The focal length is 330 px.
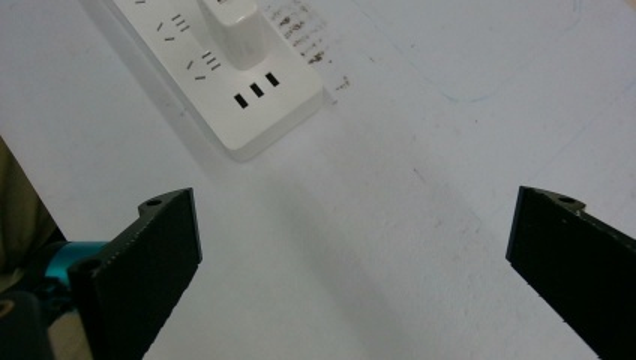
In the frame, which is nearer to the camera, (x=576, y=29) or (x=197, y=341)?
(x=197, y=341)

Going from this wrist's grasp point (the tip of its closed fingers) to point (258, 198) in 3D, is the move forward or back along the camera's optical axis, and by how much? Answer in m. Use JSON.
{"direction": "forward", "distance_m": 0.132}

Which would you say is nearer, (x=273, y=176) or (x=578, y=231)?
(x=578, y=231)

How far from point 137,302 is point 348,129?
0.212 metres

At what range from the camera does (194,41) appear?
243 millimetres

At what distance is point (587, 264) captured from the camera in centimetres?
7.0

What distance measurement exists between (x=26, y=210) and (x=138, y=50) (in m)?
0.258

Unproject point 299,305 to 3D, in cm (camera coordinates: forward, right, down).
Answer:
(22.7, -1.2, 8.7)

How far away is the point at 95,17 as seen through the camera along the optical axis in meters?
0.280

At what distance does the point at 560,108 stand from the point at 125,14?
0.356m

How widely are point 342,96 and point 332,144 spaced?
0.043m

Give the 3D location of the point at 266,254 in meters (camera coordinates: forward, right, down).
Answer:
(0.235, -0.036, 0.053)

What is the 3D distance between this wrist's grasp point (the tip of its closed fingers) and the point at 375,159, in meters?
0.148

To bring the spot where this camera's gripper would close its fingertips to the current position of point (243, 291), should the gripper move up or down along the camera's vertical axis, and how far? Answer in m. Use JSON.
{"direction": "down", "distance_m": 0.070}

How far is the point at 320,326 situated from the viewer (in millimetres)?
224

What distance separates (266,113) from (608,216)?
0.881 feet

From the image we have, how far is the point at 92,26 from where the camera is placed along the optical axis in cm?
27.8

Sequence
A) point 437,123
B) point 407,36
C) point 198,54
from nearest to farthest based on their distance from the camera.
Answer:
point 198,54 < point 437,123 < point 407,36

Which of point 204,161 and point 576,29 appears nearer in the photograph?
point 204,161

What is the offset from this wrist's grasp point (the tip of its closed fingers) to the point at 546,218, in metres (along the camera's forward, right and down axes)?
(-0.032, 0.048, 0.001)

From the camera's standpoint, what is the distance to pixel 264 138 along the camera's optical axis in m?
0.238

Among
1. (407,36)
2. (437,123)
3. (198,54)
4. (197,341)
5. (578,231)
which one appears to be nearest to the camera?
(578,231)

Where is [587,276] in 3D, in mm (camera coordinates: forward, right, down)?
(70, 59, 21)

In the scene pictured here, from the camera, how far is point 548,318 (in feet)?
0.749

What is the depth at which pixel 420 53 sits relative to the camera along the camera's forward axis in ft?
0.911

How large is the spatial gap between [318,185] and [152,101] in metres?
0.151

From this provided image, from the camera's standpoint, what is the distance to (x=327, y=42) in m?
0.278
